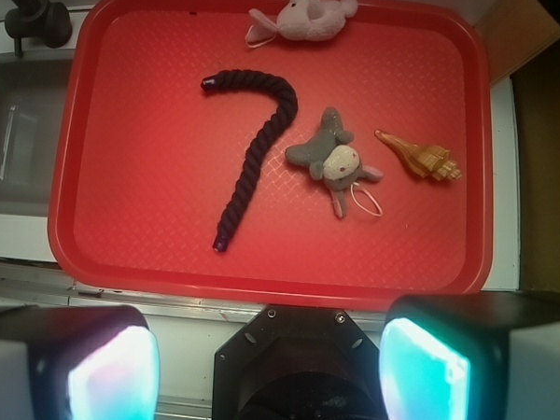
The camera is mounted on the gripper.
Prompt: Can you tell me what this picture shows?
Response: A red tray seen from above holds a dark twisted rope, two small plush toys and a spiral shell, with parts of a robot gripper visible along the bottom edge.

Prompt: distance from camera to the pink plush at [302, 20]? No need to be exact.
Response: 11in

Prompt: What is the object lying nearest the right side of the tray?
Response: It is a yellowish-brown spiral seashell, or a model of one.

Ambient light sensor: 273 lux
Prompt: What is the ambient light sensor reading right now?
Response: 273 lux

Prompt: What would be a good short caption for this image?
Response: Small objects on a red tray

